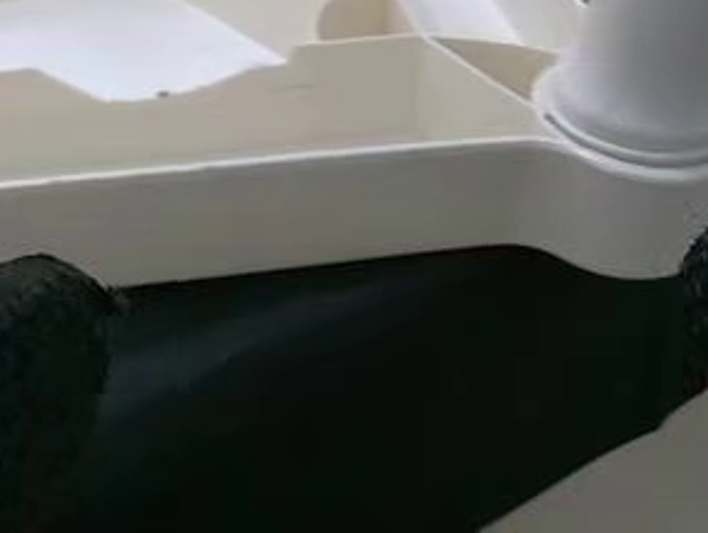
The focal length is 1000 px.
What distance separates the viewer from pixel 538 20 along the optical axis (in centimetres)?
29.8

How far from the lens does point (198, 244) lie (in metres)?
0.227

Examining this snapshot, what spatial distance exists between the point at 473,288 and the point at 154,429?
83 mm

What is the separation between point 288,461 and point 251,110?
89 mm

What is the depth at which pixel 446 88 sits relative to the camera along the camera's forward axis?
25.6cm

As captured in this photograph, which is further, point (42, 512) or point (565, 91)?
point (565, 91)

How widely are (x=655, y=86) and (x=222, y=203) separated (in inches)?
3.83

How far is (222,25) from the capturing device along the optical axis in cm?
32.7

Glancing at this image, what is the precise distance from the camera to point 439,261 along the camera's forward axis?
0.243 m

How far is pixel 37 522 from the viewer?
8.3 centimetres

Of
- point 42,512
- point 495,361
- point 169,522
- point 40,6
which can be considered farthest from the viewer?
point 40,6

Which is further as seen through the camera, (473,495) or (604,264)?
(473,495)

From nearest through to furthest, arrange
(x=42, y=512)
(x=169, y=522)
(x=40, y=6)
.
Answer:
1. (x=42, y=512)
2. (x=169, y=522)
3. (x=40, y=6)

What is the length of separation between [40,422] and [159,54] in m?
0.247

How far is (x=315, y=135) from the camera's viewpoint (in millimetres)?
264

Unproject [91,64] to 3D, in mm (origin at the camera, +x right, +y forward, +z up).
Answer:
(-82, 308, 63)

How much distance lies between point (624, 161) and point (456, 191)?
38 millimetres

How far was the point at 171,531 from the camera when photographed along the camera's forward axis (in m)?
0.221

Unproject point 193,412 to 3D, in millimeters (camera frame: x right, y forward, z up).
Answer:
(-34, 215, -31)

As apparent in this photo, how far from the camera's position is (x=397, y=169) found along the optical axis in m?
0.225

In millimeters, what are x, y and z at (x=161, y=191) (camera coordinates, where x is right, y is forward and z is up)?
(-42, 218, 17)

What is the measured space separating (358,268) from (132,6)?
15.3 centimetres
